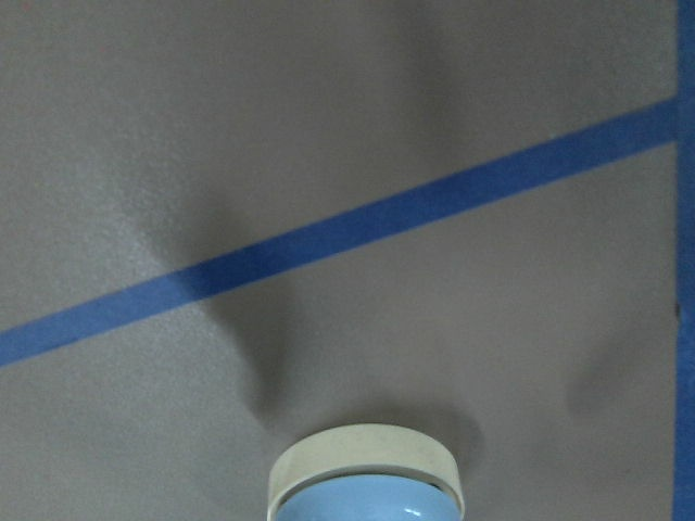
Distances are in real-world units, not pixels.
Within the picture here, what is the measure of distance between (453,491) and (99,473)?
0.115 m

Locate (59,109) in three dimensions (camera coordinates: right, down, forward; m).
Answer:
(-0.055, -0.029, 0.096)

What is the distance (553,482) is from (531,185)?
12.4 cm

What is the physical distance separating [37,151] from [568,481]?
0.630 feet

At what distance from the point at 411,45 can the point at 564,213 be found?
0.053 m

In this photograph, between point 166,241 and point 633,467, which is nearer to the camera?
point 166,241

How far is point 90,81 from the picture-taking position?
0.307 feet

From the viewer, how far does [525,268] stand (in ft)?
0.409

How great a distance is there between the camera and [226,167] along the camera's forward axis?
0.346 ft

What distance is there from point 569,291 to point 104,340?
121mm

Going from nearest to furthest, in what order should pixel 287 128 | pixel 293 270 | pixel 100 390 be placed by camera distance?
pixel 287 128 < pixel 293 270 < pixel 100 390

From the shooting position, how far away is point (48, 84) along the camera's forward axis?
3.68 inches

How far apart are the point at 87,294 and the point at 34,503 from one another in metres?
0.101

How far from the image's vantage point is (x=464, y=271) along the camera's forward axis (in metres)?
0.124

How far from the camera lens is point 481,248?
121mm

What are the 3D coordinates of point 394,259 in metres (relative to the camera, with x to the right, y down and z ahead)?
(0.011, -0.001, 0.121)

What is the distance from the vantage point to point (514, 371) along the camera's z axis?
14.6cm

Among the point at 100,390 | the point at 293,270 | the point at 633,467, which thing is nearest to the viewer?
the point at 293,270

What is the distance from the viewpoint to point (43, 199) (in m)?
0.107

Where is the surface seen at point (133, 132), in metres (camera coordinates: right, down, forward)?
(-0.043, -0.026, 0.100)

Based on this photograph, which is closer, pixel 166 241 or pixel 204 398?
pixel 166 241

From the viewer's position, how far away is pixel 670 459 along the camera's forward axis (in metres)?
0.176
